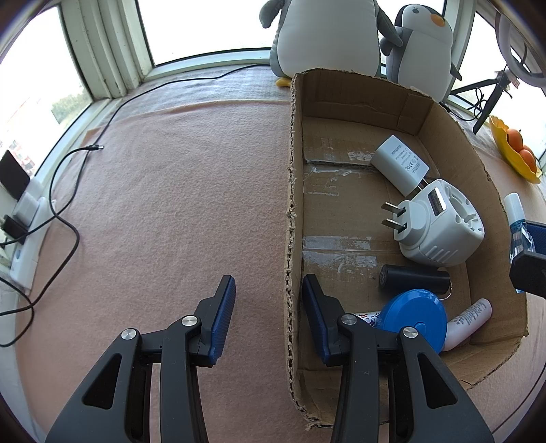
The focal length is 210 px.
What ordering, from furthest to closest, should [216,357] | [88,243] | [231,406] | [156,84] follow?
[156,84] → [88,243] → [231,406] → [216,357]

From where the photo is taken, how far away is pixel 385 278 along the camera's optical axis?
0.112 m

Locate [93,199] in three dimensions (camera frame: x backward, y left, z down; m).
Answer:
(-0.175, 0.198, -0.032)

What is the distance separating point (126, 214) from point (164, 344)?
148mm

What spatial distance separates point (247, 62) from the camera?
315 mm

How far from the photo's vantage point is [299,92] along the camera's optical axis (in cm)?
16.5

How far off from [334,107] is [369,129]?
4.7cm

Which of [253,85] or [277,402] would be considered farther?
[253,85]

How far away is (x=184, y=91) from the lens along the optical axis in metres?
0.279

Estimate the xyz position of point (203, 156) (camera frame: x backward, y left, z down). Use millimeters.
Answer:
(-191, 64, -70)

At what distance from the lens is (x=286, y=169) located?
18.0 cm

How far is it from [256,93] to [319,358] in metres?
0.313

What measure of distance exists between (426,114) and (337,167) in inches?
5.93

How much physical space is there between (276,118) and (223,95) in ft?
0.356

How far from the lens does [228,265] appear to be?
0.140 m

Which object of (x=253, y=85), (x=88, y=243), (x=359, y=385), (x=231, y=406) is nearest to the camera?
(x=359, y=385)

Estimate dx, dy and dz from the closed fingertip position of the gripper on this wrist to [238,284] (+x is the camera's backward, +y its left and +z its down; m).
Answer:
(-0.003, 0.020, 0.002)

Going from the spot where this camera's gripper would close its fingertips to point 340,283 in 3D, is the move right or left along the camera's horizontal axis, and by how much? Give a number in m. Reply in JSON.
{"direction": "right", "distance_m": 0.046}

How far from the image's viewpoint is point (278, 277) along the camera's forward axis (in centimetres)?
13.6

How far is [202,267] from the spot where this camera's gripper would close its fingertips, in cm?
4.8

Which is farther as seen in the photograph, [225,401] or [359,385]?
[225,401]

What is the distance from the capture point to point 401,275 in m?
0.109

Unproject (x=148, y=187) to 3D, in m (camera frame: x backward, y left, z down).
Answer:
(-0.176, 0.115, -0.038)

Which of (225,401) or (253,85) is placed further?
(253,85)

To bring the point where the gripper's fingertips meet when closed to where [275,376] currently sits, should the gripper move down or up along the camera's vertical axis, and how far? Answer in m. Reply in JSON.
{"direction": "down", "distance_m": 0.056}

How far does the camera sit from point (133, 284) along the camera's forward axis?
133 mm

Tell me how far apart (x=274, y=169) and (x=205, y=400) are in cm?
18.7
